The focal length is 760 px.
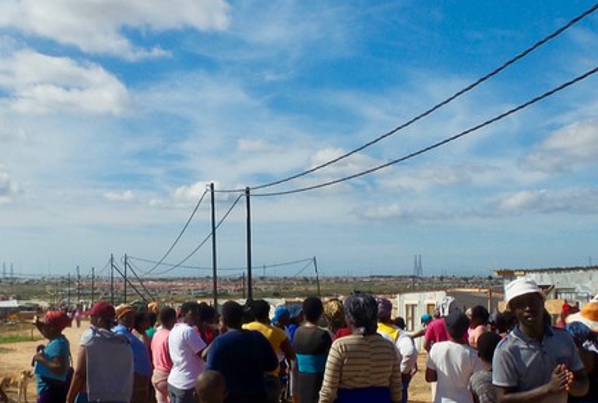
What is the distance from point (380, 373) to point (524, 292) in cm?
140

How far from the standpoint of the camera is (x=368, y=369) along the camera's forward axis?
5.19 metres

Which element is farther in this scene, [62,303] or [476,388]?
[62,303]

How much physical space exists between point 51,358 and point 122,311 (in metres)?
1.81

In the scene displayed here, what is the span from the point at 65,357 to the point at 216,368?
1887 mm

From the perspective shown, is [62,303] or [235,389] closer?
[235,389]

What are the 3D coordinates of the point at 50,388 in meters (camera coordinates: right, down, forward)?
(-2.51, 1.88, 7.44)

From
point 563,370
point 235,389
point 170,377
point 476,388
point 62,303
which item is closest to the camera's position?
point 563,370

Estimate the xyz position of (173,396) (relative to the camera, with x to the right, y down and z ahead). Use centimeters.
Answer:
(-129, 201, 764)

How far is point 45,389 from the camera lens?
7.43 metres

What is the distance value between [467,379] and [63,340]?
13.2ft

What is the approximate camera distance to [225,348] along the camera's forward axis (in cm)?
654

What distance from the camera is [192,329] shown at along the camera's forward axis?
25.7ft

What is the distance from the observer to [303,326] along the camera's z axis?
23.9 ft

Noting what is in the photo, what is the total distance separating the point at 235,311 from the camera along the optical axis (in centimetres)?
671

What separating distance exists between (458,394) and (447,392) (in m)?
0.09

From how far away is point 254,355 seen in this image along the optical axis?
6.59m

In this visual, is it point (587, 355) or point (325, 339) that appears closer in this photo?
point (587, 355)

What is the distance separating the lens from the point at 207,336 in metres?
9.10

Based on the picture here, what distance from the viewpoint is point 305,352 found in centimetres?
707

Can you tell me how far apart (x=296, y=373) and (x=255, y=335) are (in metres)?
0.83

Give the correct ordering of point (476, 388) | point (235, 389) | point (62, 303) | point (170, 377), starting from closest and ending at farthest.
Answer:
point (476, 388) < point (235, 389) < point (170, 377) < point (62, 303)

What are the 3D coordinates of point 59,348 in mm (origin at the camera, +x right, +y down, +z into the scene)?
(-2395, 1477, 7429)
